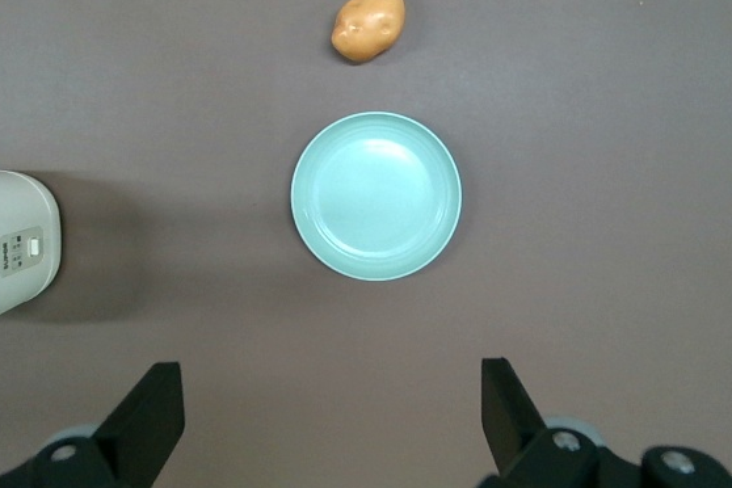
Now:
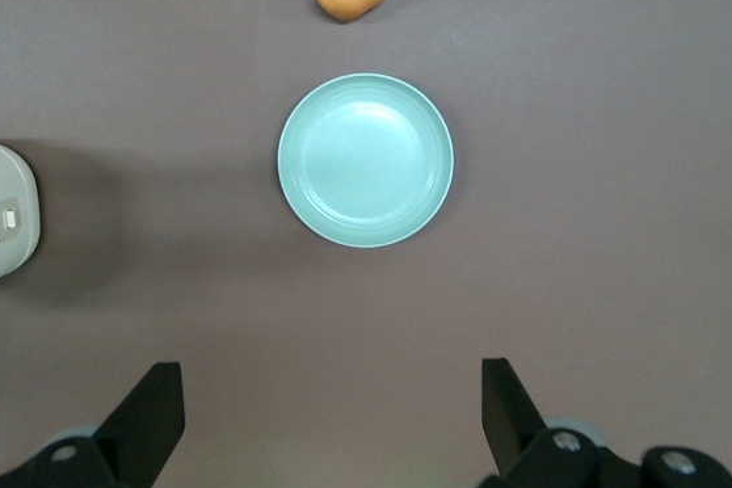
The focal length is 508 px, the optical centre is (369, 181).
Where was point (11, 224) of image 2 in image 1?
[34, 252]
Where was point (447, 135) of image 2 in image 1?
[455, 172]
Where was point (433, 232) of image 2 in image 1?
[441, 267]
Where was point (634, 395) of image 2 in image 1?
[646, 436]
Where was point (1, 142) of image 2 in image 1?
[30, 173]
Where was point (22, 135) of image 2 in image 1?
[49, 167]
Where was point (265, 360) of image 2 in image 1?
[274, 392]
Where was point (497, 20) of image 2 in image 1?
[503, 62]
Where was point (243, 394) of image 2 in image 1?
[251, 427]
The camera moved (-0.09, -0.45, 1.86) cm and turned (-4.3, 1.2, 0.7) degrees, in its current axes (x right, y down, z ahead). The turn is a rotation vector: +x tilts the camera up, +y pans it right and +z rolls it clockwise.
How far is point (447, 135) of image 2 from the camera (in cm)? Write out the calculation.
Match in image 1: (455, 172)
Lens distortion: small
Corrected for the turn = (455, 172) rotated by (4.3, -1.2, -0.7) degrees = (444, 133)
Parallax in x = 444 - 447 = -3 px, too small to triangulate
Estimated depth ≈ 56.3 cm
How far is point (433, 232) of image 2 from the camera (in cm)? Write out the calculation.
Match in image 1: (441, 267)
Lens distortion: small
Corrected for the turn = (441, 267) rotated by (4.3, -1.2, -0.7) degrees = (430, 227)
Parallax in y = 227 - 232 = -5 px, too small to triangulate
Estimated depth ≈ 60.6 cm
